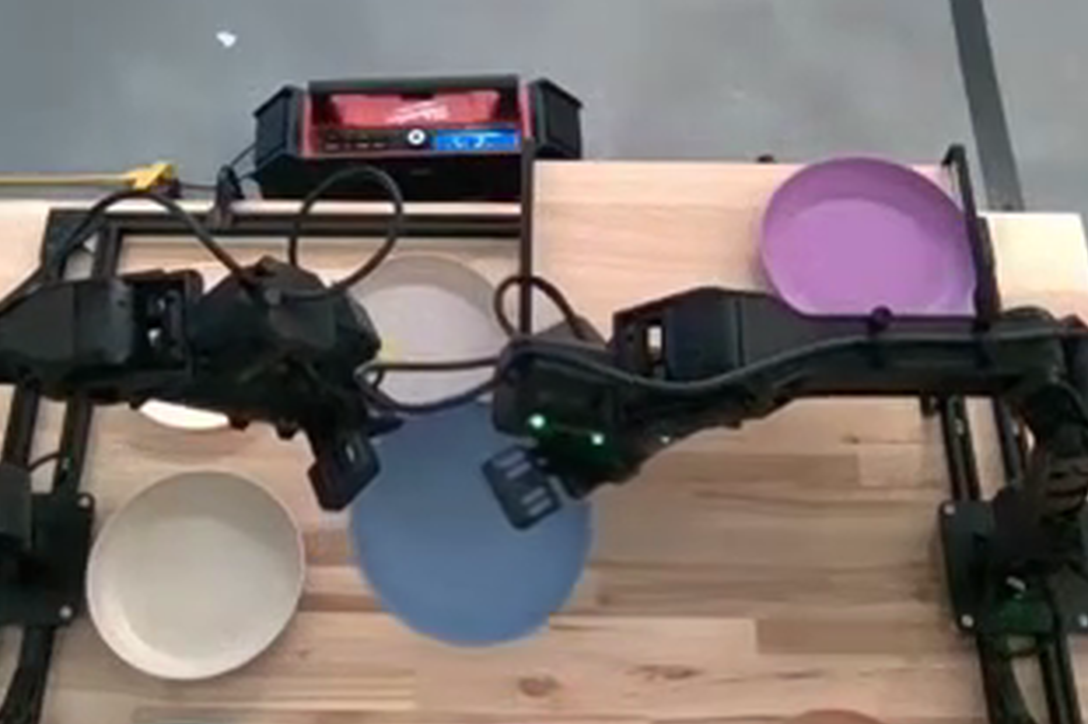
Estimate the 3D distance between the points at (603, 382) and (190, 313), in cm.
26.4
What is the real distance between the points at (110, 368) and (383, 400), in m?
0.248
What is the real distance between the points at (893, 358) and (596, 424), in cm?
17.8
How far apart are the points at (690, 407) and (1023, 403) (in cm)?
20.1
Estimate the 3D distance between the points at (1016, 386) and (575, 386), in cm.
25.3
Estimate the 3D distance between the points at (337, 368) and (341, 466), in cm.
6.8
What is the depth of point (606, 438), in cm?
74.5
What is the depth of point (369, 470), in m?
0.765
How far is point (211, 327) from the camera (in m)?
0.697
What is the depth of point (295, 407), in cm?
78.8
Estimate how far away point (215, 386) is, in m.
0.739
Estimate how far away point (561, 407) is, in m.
0.679
